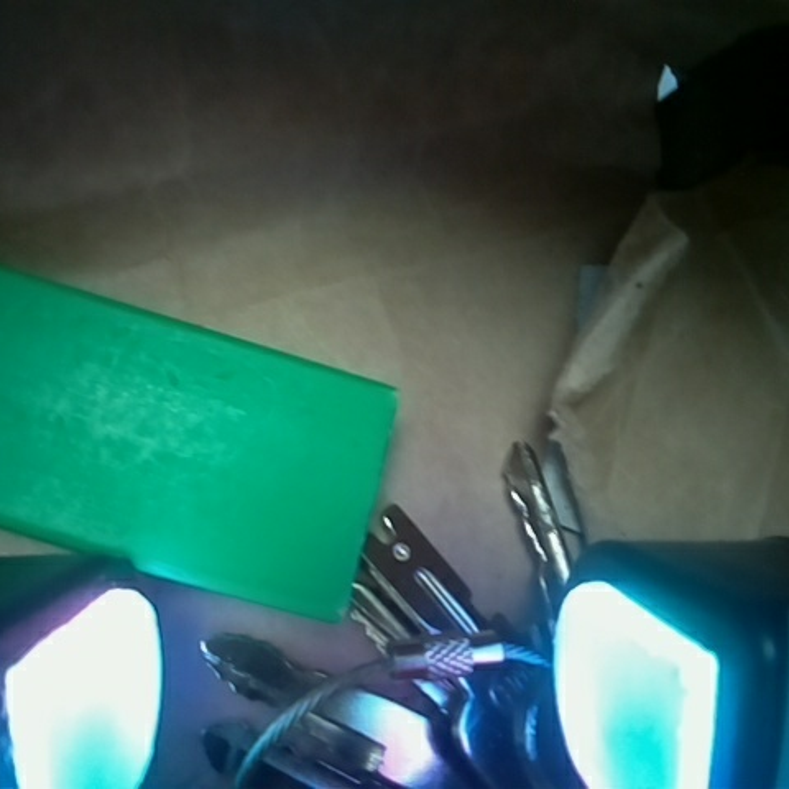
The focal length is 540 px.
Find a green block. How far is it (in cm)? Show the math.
Position in the image: (41, 410)
Edge pixels: (85, 549), (157, 315)
Size in the image = √((157 - 85)² + (549 - 315)²) = 245 px
Real size ≈ 2.8 cm
Distance from the camera = focal length · real size / size in the image = 540 · 2.8 / 245 = 6.2 cm
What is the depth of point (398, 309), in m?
0.09
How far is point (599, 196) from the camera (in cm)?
9.7
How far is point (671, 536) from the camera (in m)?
0.08
